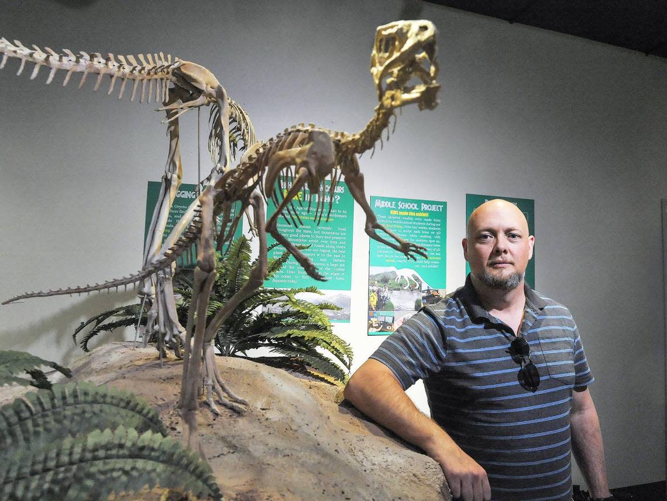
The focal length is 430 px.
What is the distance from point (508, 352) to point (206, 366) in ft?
3.48

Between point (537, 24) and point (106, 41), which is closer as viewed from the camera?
point (106, 41)

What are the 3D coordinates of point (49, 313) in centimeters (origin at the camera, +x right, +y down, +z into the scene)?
(-178, 40, 267)

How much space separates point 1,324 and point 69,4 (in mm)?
2044

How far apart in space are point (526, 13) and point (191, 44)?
98.7 inches

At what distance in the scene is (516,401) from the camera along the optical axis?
1.46m

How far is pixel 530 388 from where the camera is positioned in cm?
148

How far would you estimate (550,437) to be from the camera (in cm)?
148

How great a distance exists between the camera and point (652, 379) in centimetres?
359

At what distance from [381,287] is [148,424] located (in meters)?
2.12

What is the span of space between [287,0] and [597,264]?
3.21 metres

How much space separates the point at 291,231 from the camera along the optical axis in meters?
2.90

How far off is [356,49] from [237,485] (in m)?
2.93

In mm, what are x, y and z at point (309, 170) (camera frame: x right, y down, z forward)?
(-62, -209, 1110)

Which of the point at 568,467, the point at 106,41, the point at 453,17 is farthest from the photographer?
the point at 453,17

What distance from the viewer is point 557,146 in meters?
3.52

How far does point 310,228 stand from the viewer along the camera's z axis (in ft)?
9.61

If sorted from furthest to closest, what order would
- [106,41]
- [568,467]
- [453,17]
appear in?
[453,17] > [106,41] > [568,467]

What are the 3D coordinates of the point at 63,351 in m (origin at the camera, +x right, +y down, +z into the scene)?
(-1.70, 0.63, 2.67)

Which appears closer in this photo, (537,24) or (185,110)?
(185,110)

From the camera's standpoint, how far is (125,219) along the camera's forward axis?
9.05 feet

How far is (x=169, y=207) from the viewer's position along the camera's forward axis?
1782mm

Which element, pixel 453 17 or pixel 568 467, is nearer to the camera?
pixel 568 467
